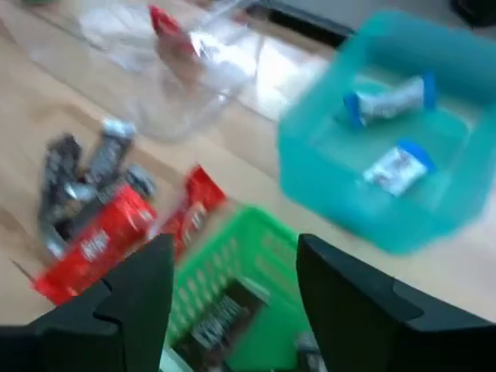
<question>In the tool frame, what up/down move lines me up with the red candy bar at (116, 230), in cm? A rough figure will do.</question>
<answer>5 cm down</answer>
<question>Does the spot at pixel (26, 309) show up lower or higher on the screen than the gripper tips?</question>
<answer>lower</answer>
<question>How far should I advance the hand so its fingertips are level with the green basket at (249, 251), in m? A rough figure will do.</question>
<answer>0.10 m</answer>
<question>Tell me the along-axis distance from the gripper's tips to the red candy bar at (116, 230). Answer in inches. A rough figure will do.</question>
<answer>5 in</answer>
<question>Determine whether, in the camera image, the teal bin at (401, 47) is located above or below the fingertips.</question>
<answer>above</answer>
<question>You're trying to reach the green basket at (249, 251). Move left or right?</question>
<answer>right</answer>
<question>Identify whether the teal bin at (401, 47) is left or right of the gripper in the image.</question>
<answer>right</answer>
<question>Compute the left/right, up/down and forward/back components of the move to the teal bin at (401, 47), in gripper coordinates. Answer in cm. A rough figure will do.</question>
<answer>16 cm to the right / 7 cm up / 24 cm forward</answer>
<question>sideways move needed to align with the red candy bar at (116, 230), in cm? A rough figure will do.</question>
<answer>8 cm to the left</answer>
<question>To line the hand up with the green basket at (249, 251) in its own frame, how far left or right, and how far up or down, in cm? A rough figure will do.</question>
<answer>1 cm to the right / 6 cm down</answer>
